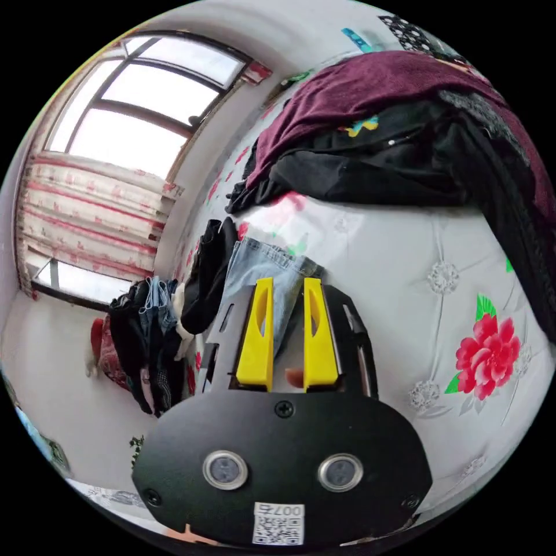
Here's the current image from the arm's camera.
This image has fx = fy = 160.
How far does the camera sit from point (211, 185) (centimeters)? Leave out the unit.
118.2
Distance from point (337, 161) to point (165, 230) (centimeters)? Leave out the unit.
166.4
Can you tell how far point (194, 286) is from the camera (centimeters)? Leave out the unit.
51.2
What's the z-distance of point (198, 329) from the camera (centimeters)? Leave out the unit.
47.5
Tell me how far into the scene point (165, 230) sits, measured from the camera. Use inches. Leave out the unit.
51.4
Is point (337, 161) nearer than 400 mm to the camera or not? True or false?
true
